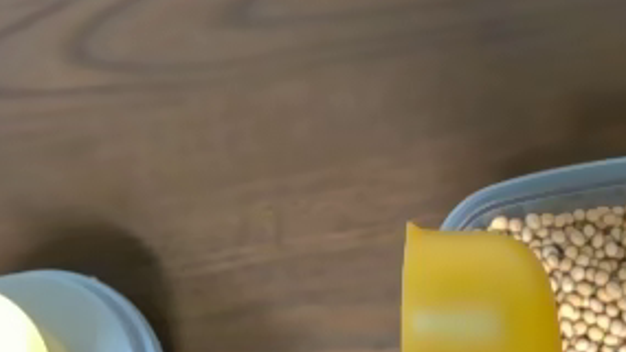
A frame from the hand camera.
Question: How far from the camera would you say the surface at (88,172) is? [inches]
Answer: 17.8 inches.

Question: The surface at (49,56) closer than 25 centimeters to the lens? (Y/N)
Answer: N.

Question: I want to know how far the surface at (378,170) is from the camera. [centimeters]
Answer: 40.9 centimeters.

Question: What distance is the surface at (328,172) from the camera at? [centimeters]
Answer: 41.6 centimeters.

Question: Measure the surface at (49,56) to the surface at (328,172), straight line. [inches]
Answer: 8.3 inches.

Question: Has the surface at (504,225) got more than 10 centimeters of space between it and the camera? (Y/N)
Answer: Y.

